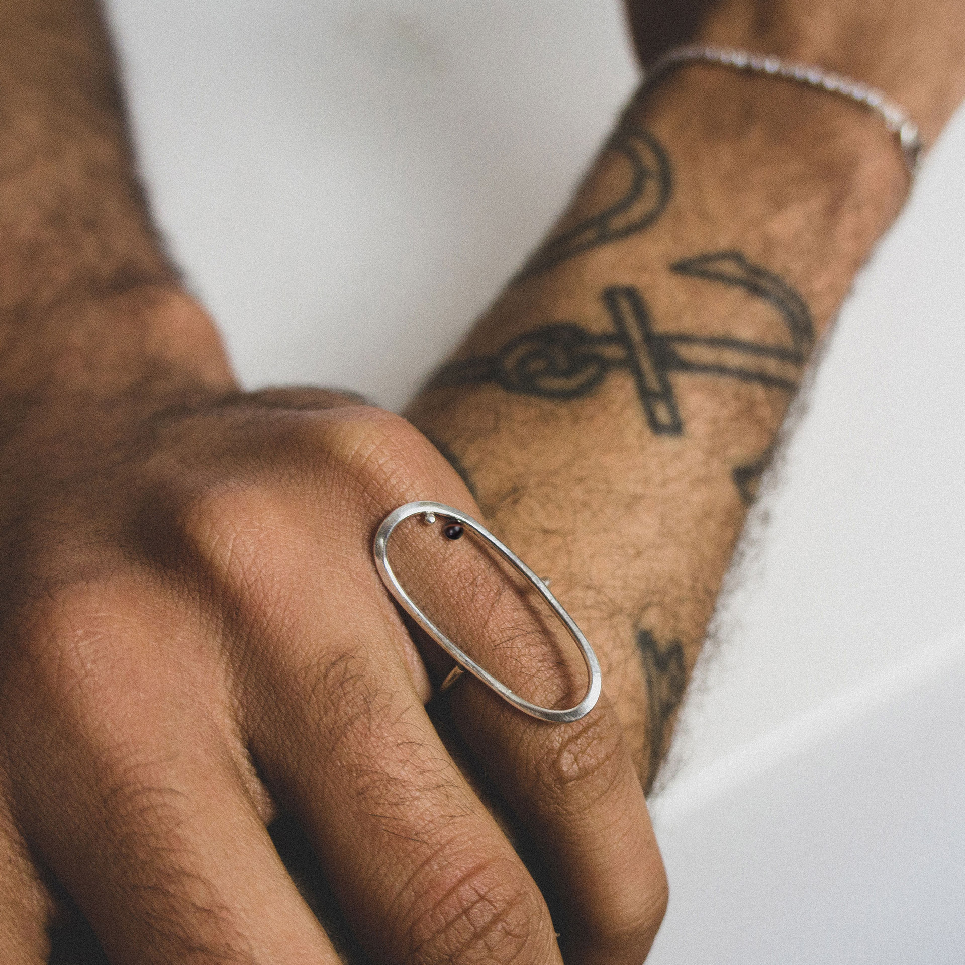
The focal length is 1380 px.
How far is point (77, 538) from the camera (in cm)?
19.3
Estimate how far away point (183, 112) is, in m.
0.355
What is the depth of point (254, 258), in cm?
32.4
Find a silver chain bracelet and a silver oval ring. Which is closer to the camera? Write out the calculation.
Silver chain bracelet: at (806, 77), depth ≈ 30.3 cm
Silver oval ring: at (452, 647), depth ≈ 18.9 cm
Depths: 18.9 < 30.3
Closer to the camera: silver oval ring
